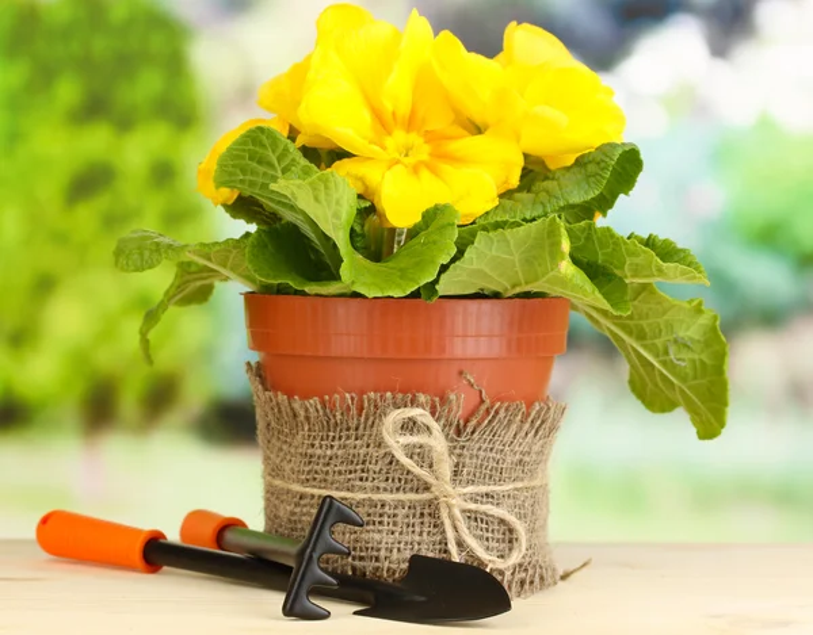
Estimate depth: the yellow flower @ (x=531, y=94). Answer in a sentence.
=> The yellow flower @ (x=531, y=94) sits 25.8 in from the camera.
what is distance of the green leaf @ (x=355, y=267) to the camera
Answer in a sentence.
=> From the lens, the green leaf @ (x=355, y=267) is about 24.7 in away.
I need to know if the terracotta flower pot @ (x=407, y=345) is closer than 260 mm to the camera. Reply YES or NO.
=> NO
